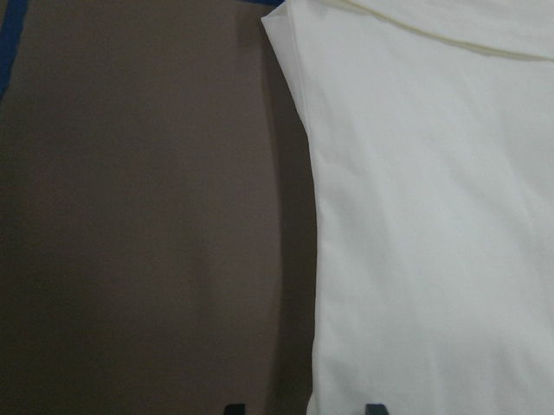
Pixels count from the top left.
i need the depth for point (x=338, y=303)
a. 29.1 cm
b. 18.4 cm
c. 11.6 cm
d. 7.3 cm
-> b.
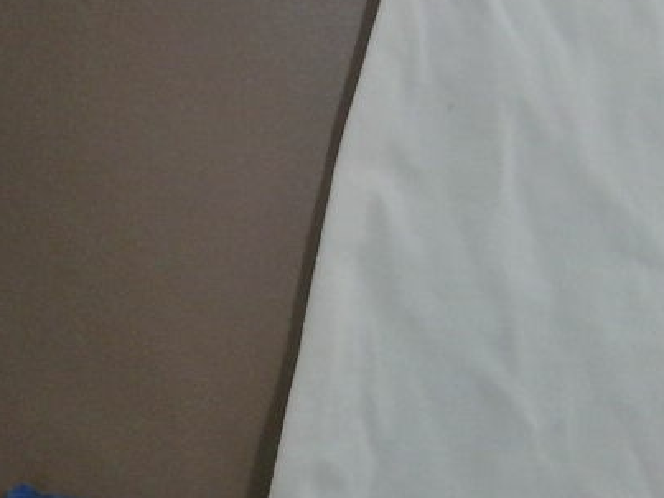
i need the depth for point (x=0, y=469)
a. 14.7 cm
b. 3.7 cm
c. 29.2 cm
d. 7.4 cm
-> a.
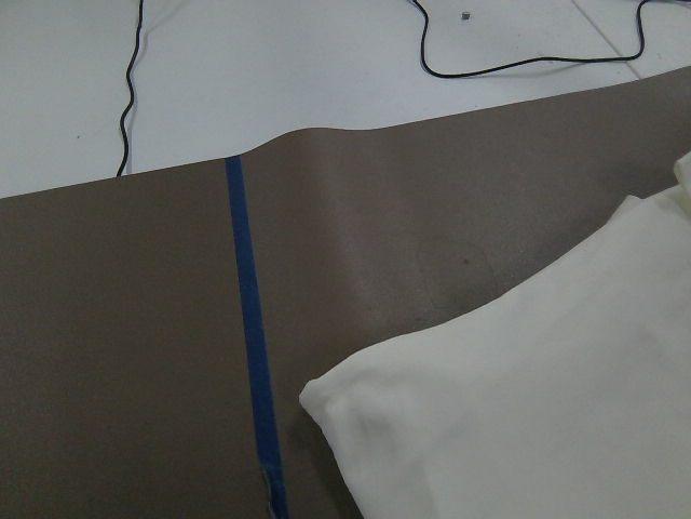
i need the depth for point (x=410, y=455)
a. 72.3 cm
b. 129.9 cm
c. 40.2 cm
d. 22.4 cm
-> d.
